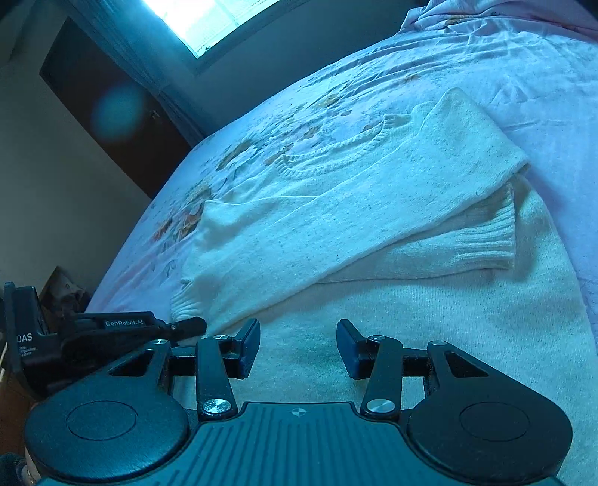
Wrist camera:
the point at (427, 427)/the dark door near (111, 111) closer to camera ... The point at (427, 427)
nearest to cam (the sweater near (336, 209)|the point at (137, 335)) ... The point at (137, 335)
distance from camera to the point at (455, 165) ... 199 mm
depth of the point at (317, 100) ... 580 mm
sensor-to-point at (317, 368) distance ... 166 mm
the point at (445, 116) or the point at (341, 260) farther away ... The point at (445, 116)
